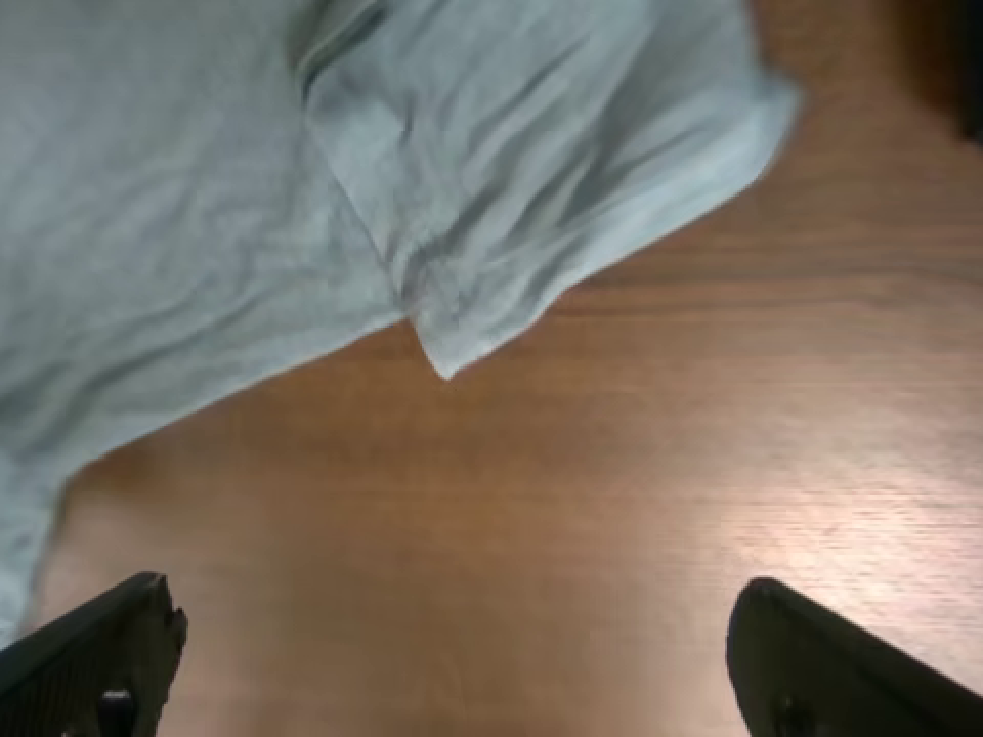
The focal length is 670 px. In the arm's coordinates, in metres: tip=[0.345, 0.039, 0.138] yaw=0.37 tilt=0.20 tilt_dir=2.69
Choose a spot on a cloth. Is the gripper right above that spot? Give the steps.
Cloth: pixel (142, 191)
Spot straight below the gripper: (511, 348)
Error right in the image ~ -0.135 m
Error up in the image ~ 0.053 m
Image right, in the arm's axes = (cos(yaw), sin(yaw)) = (cos(0.37), sin(0.37)) = (0.932, 0.362)
Image up, in the arm's axes = (-sin(yaw), cos(yaw)) = (-0.362, 0.932)
Move = error right * image right + error up * image up = -0.135 * (0.932, 0.362) + 0.053 * (-0.362, 0.932) = (-0.145, 0.001) m
New position = tip + move = (0.345, 0.039) + (-0.145, 0.001) = (0.200, 0.040) m
Distance to move = sqrt((-0.145)**2 + 0.001**2) = 0.145 m
Lined up (within 0.02 m)? 0.145 >= 0.02, so no
